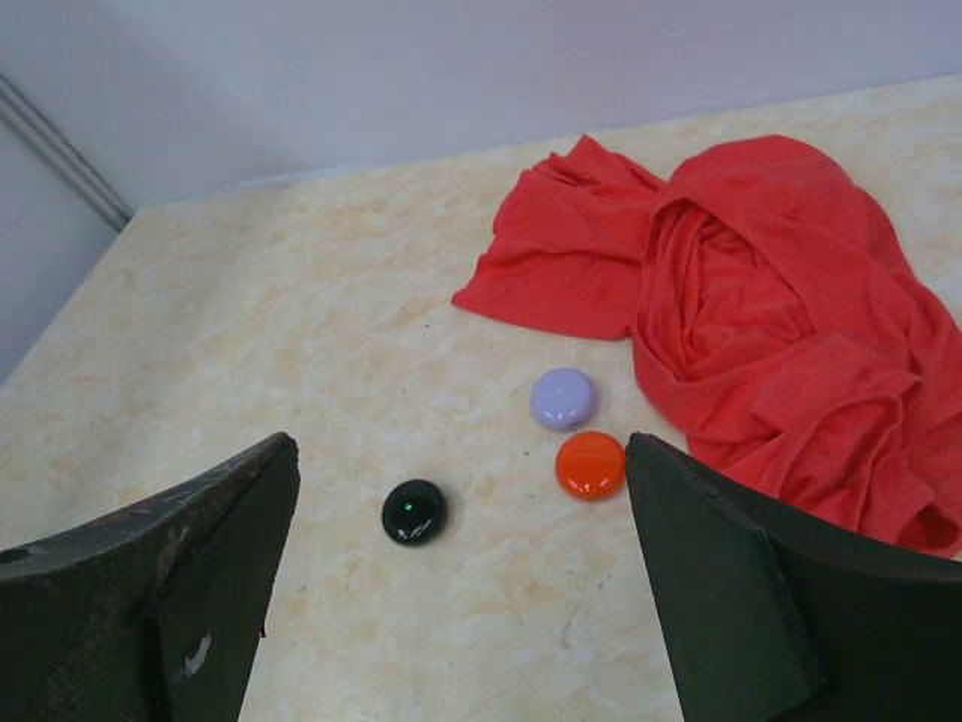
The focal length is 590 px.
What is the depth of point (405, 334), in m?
0.550
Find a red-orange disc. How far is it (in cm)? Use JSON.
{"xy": [589, 462], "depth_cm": 39.3}
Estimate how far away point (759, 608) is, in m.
0.082
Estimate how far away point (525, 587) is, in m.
0.377
